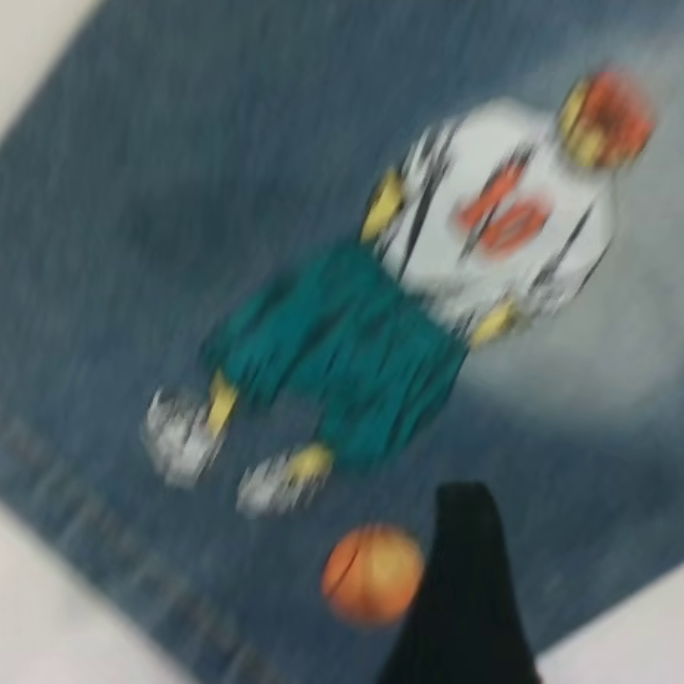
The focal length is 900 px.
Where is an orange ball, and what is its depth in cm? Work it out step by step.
Position in the image: (374, 570)
Endpoints: (350, 620), (396, 528)
Apparent size = sqrt((396 - 350)^2 + (620 - 528)^2) = 103 px
Physical size: about 2.6 cm
Depth = focal length * physical size / apparent size = 900 * 2.6 / 103 = 22.7 cm
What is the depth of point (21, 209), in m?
0.199
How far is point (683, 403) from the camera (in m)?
0.224
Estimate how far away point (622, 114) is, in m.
0.209
